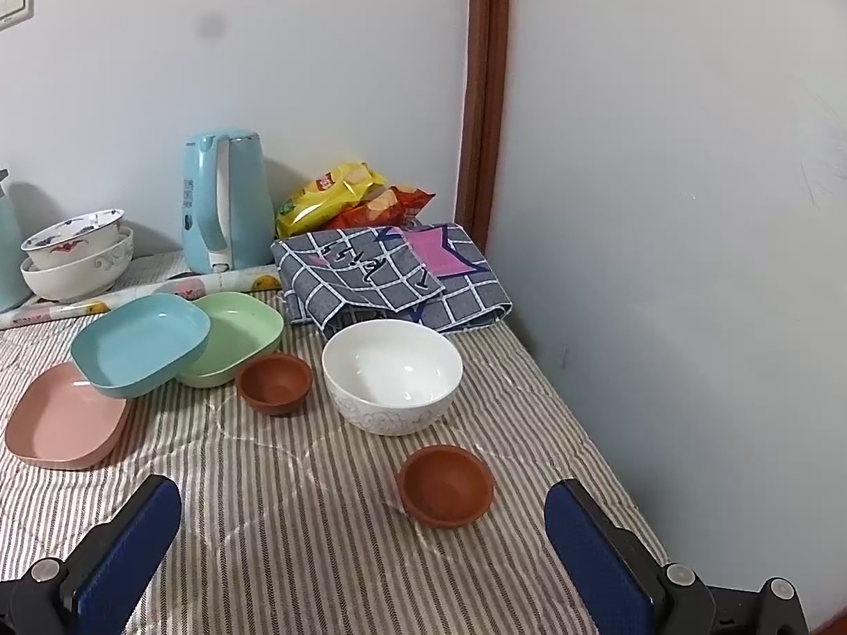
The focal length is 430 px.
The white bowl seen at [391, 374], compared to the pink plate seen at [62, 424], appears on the right side in the image.
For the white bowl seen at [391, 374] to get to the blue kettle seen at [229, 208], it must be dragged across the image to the left.
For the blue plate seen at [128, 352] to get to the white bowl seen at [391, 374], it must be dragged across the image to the right.
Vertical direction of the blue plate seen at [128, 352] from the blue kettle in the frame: down
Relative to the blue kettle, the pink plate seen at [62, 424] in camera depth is closer.
